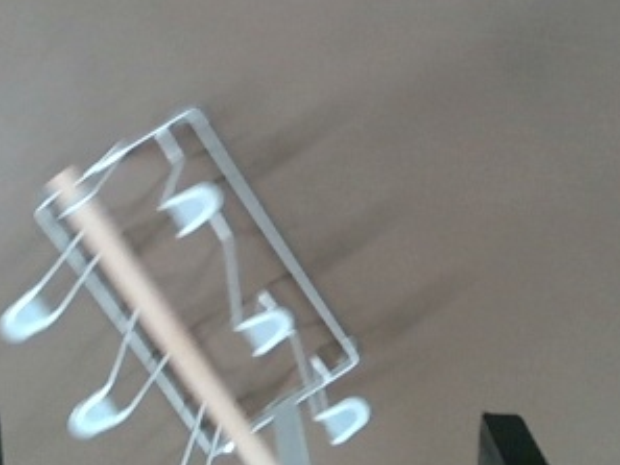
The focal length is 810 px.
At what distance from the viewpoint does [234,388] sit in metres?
0.627

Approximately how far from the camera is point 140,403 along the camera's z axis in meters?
0.624

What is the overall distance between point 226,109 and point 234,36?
0.173ft

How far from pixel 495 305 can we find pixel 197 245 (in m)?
0.234

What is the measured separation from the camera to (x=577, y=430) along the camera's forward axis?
0.666m

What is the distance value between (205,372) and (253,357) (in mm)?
185

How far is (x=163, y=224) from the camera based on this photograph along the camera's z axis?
0.592m

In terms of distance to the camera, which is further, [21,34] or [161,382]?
[161,382]

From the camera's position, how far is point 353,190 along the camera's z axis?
60.3cm

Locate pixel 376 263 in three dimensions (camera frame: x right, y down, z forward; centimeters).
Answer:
(5.0, 2.3, 61.8)

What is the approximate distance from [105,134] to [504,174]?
0.297 m

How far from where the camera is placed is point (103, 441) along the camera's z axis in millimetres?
626

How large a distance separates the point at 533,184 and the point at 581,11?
134mm

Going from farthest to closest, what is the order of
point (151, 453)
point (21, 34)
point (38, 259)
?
point (151, 453), point (38, 259), point (21, 34)

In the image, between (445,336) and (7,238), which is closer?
(7,238)

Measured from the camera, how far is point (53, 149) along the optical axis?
0.573 m

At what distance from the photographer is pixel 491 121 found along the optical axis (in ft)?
1.978

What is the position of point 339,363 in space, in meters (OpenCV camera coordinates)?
(0.022, 0.099, 0.629)

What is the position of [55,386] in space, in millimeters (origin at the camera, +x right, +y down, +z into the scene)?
(-191, 115, 613)

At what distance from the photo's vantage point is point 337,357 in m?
0.628

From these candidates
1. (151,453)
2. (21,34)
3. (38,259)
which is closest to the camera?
(21,34)

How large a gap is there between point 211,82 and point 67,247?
0.157 metres

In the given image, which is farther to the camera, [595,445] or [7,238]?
[595,445]
